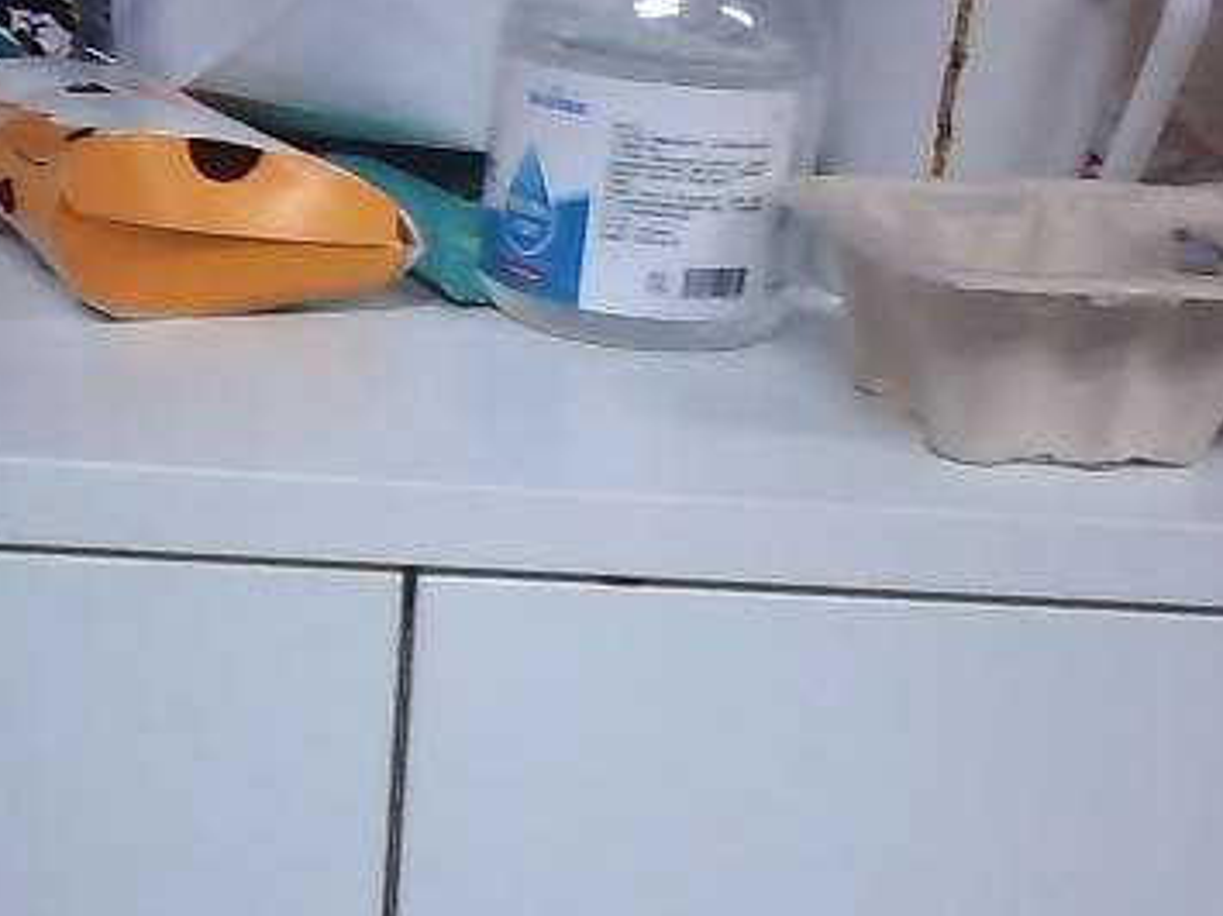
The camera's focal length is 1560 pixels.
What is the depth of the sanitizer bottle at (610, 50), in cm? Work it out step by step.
Physical size: about 7.7 cm
Edges: (499, 39), (814, 72)
Size in pixels = sqrt((814 - 499)^2 + (72 - 39)^2) = 317 px
Depth = focal length * physical size / size in pixels = 1560 * 7.7 / 317 = 37.9 cm
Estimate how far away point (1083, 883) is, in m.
0.344
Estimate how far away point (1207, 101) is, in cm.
70.1
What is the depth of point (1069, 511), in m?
0.315
